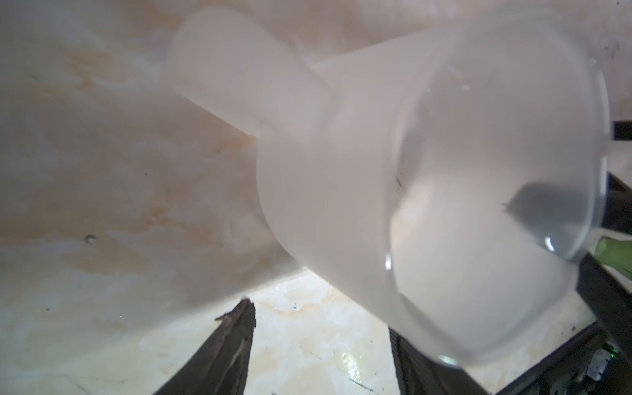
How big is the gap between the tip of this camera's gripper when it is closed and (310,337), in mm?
54

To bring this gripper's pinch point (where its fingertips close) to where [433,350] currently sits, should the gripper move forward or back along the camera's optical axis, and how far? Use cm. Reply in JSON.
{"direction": "back", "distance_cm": 2.9}

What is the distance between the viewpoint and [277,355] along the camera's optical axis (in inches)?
5.09

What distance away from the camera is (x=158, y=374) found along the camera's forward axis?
0.354 feet

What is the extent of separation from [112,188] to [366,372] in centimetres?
18.1

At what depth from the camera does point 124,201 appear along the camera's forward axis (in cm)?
9.3

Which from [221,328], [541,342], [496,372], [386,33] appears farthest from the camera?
[541,342]

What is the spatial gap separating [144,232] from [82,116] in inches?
1.89

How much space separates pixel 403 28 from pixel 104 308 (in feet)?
0.653

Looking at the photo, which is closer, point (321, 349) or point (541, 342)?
point (321, 349)

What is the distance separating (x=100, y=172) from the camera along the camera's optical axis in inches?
3.52

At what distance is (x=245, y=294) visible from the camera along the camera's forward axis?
117 mm

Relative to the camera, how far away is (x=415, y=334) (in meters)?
0.071

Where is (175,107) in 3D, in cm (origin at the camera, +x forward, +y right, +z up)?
(9.5, -6.2, 3.3)

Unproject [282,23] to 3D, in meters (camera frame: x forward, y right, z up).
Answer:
(0.105, -0.018, 0.073)

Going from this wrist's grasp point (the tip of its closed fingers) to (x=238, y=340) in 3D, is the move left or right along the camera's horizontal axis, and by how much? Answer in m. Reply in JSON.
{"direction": "left", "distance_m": 0.028}

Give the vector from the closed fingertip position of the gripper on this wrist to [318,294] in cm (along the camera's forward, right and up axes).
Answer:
(3.9, 0.0, -0.9)

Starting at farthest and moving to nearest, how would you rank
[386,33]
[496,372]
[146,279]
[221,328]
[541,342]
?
[541,342] → [496,372] → [386,33] → [146,279] → [221,328]

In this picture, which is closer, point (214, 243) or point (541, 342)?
point (214, 243)

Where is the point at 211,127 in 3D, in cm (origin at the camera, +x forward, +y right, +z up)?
(10.1, -4.9, 2.6)

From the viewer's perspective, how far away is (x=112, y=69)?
86 millimetres

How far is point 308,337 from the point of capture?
0.442 ft

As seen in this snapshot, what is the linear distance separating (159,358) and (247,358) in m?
0.055

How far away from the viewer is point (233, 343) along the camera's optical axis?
7.4 centimetres

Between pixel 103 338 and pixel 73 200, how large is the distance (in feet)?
0.193

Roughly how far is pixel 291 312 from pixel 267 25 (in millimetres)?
141

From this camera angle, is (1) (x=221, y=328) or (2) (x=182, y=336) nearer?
(1) (x=221, y=328)
